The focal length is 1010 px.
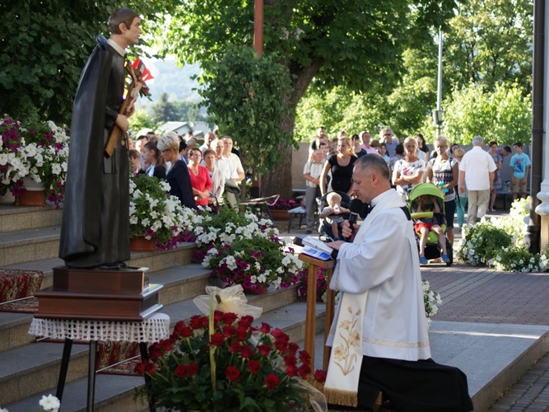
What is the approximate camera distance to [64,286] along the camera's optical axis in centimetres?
570

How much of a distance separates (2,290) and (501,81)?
2015 inches

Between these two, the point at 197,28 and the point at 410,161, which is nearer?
the point at 410,161

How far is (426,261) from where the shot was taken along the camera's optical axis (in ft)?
56.3

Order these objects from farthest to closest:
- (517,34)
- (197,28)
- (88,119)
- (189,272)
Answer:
(517,34) → (197,28) → (189,272) → (88,119)

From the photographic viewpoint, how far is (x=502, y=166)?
118 feet

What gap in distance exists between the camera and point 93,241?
222 inches

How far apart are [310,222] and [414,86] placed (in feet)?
115

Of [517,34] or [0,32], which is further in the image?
[517,34]

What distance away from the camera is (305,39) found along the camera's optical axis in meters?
24.2

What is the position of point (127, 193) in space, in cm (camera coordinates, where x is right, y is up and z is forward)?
(-87, 8, 596)

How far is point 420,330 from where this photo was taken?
22.7 feet

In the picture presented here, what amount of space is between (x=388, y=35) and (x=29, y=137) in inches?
653

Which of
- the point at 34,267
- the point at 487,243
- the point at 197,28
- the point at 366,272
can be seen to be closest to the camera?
the point at 366,272

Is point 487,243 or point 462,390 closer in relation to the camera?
point 462,390

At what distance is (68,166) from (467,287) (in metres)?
9.62

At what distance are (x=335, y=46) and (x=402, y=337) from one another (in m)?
17.0

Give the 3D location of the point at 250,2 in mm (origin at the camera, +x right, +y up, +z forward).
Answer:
(-560, 4781, 23603)

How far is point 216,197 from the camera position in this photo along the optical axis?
52.2 ft

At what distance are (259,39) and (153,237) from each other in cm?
889

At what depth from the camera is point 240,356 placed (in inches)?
207

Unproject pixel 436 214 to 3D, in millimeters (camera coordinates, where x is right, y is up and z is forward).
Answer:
(2699, -144, 16701)

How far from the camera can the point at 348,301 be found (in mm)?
6982
